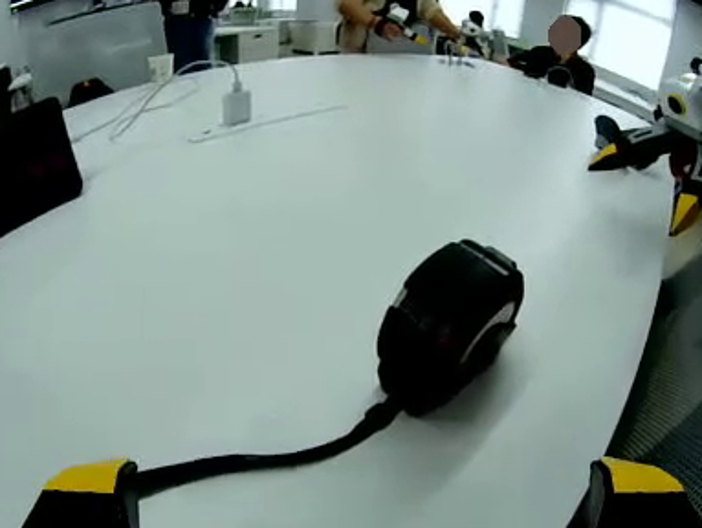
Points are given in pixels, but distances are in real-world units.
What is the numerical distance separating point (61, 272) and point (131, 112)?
1.790 ft

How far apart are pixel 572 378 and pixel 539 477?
0.279 feet

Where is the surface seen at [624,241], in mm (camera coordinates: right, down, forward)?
(332, -33, 390)

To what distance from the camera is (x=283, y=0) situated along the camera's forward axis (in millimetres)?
5644

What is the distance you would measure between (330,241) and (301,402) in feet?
0.527

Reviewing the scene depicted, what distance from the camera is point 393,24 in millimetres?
1371

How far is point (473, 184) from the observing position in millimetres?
461

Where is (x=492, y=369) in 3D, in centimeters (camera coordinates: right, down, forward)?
(9.1, 6.8, 23.3)

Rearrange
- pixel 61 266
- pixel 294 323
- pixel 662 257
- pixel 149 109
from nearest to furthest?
1. pixel 294 323
2. pixel 61 266
3. pixel 662 257
4. pixel 149 109

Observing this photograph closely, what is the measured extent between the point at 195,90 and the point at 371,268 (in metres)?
0.751

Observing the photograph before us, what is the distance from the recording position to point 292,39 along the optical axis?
18.035 feet

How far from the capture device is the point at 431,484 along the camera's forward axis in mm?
171

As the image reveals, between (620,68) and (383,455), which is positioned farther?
(620,68)

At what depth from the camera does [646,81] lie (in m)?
3.419

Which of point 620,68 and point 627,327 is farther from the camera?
point 620,68

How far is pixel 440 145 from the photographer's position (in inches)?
22.14

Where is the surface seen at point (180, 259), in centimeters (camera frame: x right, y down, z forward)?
(-14.3, -0.5, 30.4)

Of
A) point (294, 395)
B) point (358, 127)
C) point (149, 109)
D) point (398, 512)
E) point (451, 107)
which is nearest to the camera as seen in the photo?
point (398, 512)

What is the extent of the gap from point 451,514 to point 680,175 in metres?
0.457

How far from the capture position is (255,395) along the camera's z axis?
0.210 meters

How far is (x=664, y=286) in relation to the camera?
0.333 metres

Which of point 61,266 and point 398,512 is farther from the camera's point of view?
point 61,266

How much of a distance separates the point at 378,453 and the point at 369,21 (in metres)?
1.656
